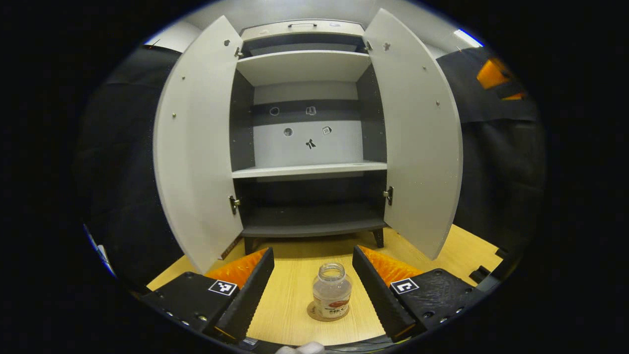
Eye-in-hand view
Determine whether the spot at (x=351, y=185) is positioned farther from the camera than the spot at (x=247, y=185).
yes
Distance of the spot at (x=284, y=236) relative to the spot at (x=351, y=185)? I need it in centimetres.
Roughly 38.6 cm.
Can you tell me which is farther away, the spot at (x=433, y=187) or the spot at (x=284, y=236)?
The spot at (x=284, y=236).
Camera distance of the spot at (x=246, y=273)? I need it in centimetres.
9.1 cm from the camera.
please estimate depth for the spot at (x=200, y=211)
I need it in centimetres.
Somewhere near 23.9 cm.
depth from camera for the spot at (x=301, y=66)
I need it in centimetres.
44.8 cm or so.
